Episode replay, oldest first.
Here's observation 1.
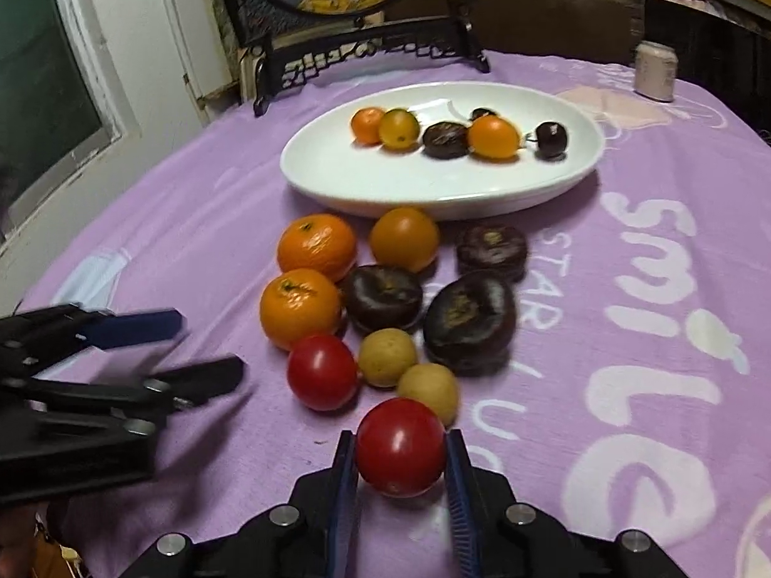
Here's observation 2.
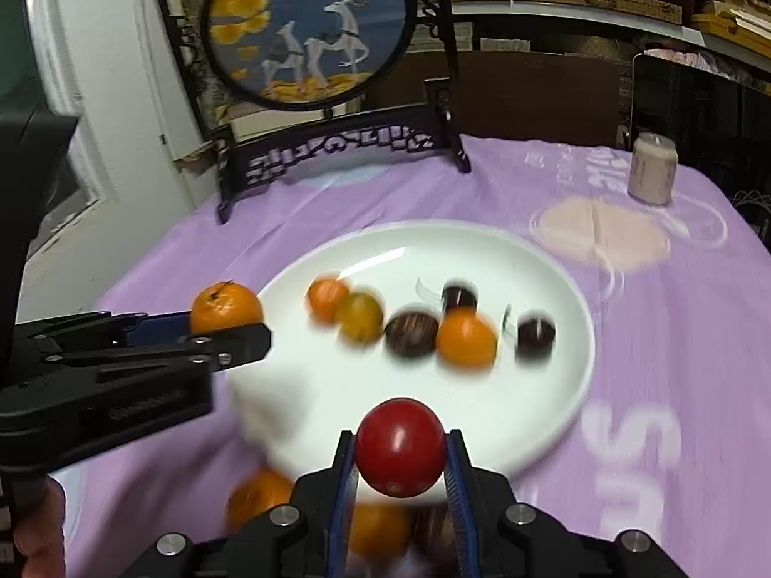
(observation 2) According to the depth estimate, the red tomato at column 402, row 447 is 10 centimeters from the camera.
